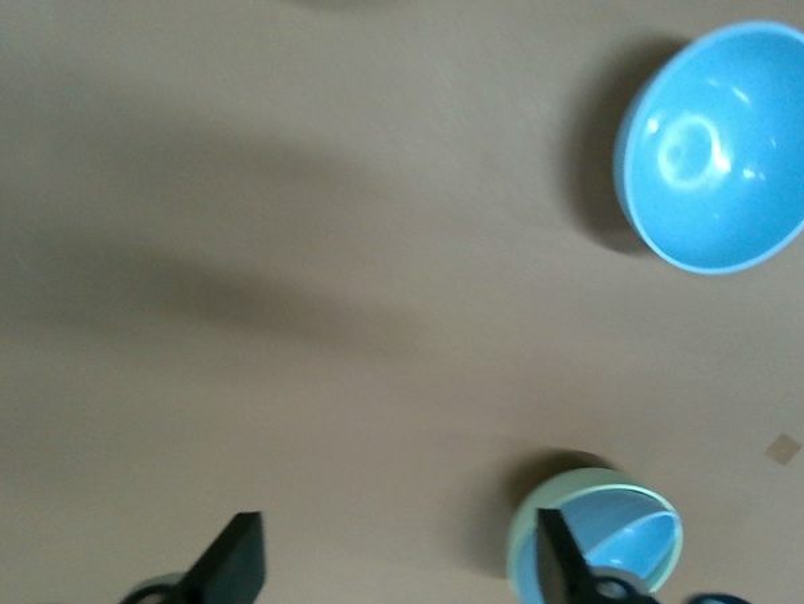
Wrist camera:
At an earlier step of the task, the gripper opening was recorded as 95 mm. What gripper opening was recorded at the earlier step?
95 mm
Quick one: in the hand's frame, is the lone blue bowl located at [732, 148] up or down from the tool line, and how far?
That's 6.4 inches up, gripper frame.
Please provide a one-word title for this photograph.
Tableware
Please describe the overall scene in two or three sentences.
The photograph shows a plain beige surface with a glossy blue bowl at the upper right. Near the bottom, a pale green container holds a blue piece, partly hidden by one of two black gripper fingers. Soft shadows fall across the surface, and a small brown diamond-shaped mark is visible at the right.
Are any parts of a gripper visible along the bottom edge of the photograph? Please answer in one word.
Yes
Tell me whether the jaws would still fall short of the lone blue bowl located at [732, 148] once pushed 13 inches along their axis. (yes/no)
No
